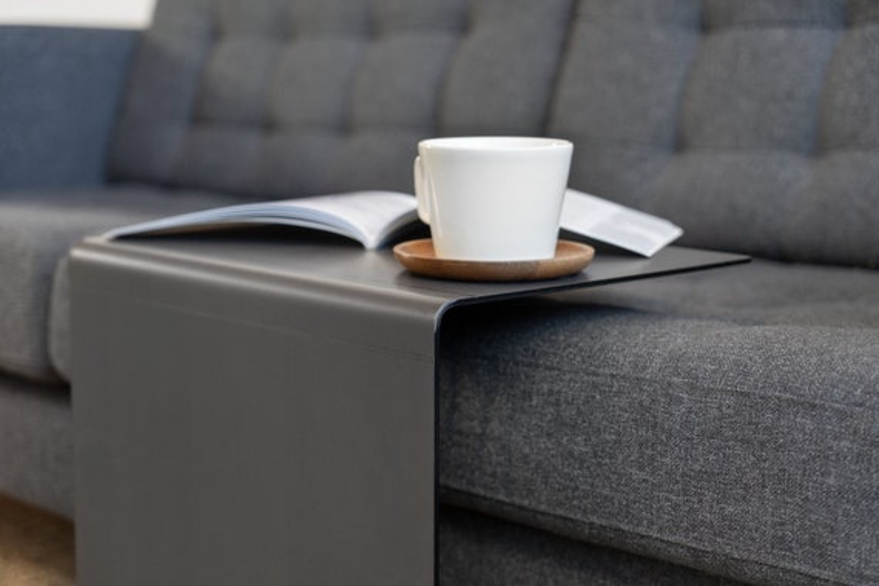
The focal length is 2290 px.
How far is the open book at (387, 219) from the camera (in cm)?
144.0
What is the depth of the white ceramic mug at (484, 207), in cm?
128.8
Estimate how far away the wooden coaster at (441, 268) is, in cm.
129.0
